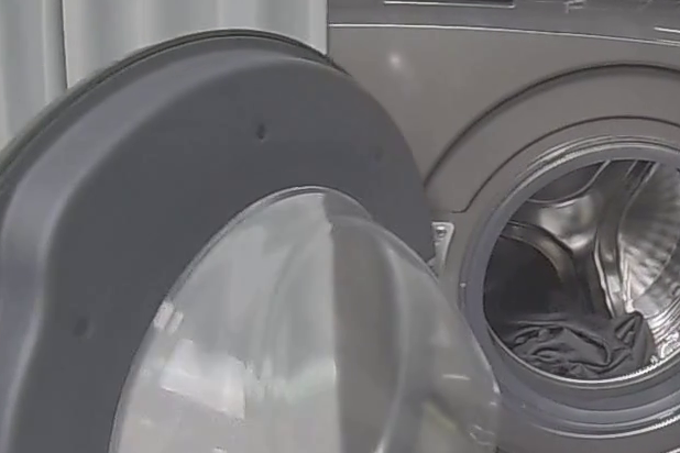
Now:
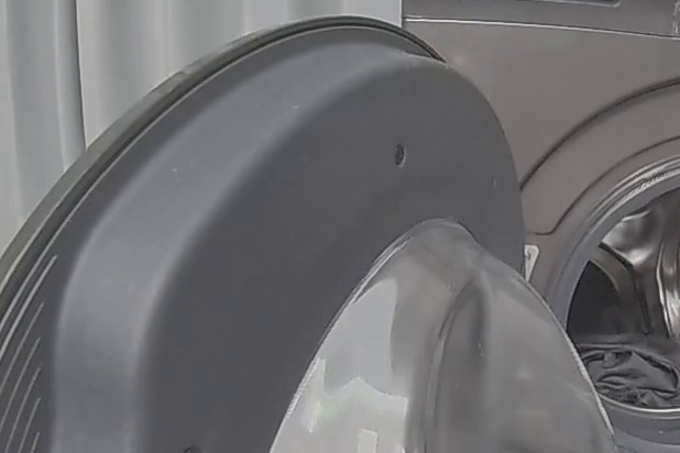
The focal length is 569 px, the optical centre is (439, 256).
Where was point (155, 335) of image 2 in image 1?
[57, 242]
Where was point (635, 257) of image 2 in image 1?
[575, 243]
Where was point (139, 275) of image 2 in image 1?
[49, 205]
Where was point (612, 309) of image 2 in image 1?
[557, 292]
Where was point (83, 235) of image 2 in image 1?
[18, 182]
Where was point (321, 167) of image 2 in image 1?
[184, 141]
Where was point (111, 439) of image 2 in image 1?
[28, 310]
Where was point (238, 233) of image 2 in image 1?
[116, 182]
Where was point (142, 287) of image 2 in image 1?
[51, 212]
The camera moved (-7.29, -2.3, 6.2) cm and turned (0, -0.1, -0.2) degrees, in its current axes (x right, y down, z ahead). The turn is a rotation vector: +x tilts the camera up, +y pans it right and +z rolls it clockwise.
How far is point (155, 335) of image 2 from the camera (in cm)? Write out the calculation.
Same point in image 1: (57, 242)
Lens distortion: too large to triangulate
Depth by eye ≈ 11.8 cm
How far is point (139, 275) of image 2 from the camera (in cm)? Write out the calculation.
Same point in image 1: (49, 205)
Lens distortion: too large to triangulate
Depth by eye ≈ 11.9 cm
